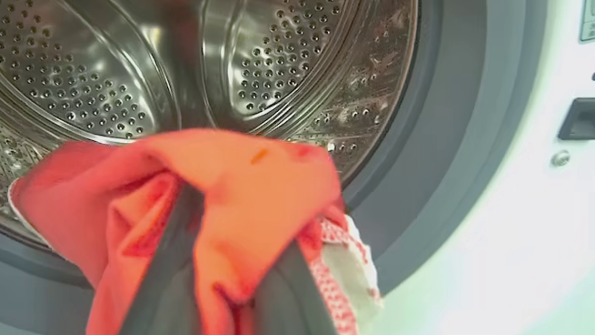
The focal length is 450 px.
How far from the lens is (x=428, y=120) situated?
0.23 m

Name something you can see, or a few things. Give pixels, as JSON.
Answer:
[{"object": "clothes", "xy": [226, 195]}]

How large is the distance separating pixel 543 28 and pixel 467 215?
10.0 centimetres

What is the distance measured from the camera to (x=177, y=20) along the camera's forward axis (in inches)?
19.07

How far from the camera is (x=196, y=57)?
511 mm

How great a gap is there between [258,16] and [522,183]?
1.160 feet

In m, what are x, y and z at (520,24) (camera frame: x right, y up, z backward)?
(0.089, 0.058, -0.187)

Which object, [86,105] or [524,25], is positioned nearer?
[524,25]

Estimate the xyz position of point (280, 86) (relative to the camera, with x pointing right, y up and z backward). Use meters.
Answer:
(-0.021, 0.101, -0.557)

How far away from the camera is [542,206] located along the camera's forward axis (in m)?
0.26

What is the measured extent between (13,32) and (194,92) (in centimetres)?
22.6

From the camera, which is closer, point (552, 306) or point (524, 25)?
point (524, 25)

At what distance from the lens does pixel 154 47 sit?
1.631 feet

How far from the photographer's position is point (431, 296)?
27.8 cm

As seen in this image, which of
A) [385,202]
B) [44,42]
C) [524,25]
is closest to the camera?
[524,25]

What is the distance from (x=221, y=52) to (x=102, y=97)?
0.532ft

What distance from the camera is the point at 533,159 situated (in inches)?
9.29

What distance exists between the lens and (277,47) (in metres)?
0.53
